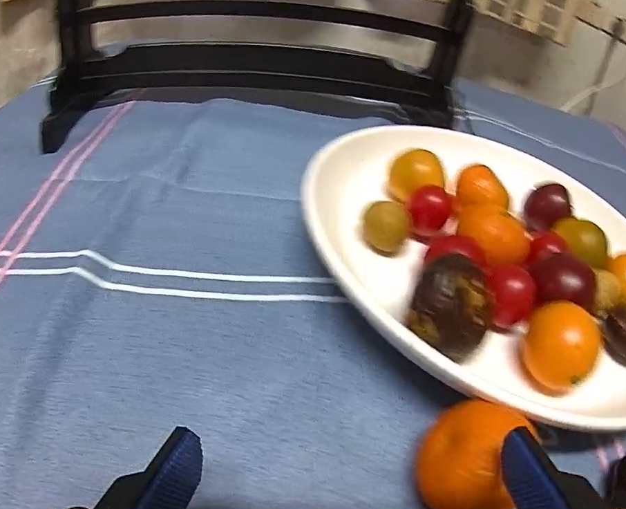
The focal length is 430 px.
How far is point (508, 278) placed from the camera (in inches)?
7.22

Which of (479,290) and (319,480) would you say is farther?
(479,290)

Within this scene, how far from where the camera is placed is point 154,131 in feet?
1.046

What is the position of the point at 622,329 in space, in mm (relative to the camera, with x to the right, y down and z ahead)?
(164, 34, 180)

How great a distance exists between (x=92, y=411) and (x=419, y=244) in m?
0.188

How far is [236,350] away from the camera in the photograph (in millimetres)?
176

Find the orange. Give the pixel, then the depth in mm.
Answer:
(461,465), 113 mm

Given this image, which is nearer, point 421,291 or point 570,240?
point 421,291

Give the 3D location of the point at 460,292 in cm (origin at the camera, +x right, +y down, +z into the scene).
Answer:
(5.8, 1.4, 15.9)

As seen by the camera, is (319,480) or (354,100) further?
(354,100)

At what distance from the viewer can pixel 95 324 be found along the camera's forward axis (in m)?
0.175

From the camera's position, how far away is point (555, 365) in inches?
5.94

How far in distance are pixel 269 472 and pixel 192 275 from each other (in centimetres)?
10.6

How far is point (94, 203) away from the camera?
0.242 m

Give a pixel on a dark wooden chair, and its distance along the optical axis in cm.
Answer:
(247, 52), 34.4 cm

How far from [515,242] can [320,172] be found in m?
0.111

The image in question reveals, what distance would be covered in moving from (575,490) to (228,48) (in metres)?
0.383

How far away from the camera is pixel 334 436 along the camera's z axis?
15.0cm

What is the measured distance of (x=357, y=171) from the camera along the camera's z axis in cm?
26.6
